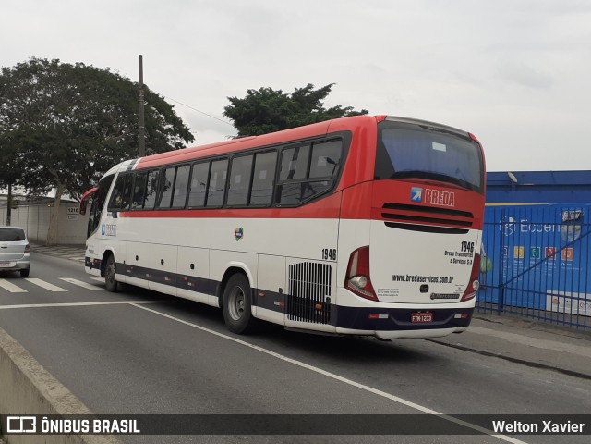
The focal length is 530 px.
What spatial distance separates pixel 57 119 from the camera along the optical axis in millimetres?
29281

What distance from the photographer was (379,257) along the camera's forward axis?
686 cm

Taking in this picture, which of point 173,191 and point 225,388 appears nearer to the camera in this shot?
point 225,388

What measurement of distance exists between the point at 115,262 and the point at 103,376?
7.75 m

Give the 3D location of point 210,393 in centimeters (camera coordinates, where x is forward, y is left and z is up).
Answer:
(568, 91, -183)

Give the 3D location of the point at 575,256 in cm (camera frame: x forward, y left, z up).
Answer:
(1041, -548, -68)

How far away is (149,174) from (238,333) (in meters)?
5.05

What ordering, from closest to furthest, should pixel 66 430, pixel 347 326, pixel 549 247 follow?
pixel 66 430, pixel 347 326, pixel 549 247

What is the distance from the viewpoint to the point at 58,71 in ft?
97.5

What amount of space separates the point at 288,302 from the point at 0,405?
3865mm

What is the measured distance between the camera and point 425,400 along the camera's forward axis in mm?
5715

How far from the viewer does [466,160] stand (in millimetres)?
7746

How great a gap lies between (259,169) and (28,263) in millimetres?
11369

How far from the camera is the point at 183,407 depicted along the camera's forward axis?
521cm

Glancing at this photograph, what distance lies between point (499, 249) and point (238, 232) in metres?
6.15

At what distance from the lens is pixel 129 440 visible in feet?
14.4

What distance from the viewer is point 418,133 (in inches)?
287

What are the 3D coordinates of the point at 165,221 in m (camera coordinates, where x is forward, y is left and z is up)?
(11.22, 2.73, 0.01)

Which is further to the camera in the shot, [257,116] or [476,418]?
[257,116]

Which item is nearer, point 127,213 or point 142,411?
point 142,411

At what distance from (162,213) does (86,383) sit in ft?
19.0

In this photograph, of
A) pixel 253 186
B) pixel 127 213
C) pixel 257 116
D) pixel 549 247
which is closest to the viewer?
pixel 253 186

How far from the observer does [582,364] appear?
24.7 feet
